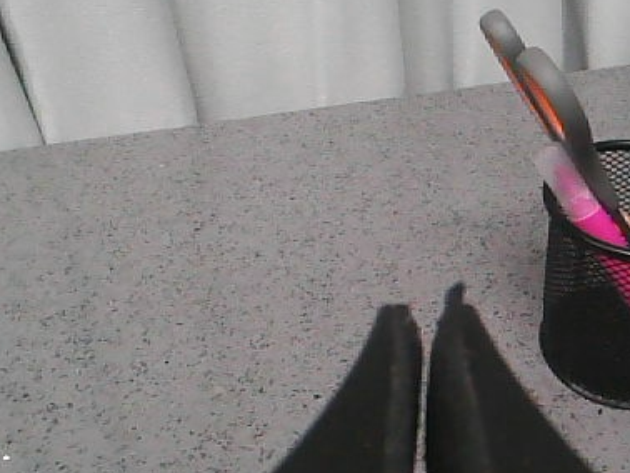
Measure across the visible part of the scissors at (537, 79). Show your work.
Physical span ~ 10.0 cm
Opposite edges: (491, 10), (617, 198)
Apparent span = sqrt((617 - 491)**2 + (198 - 10)**2) = 226 px
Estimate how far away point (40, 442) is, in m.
0.374
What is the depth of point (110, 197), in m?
0.529
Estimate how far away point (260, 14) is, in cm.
59.3
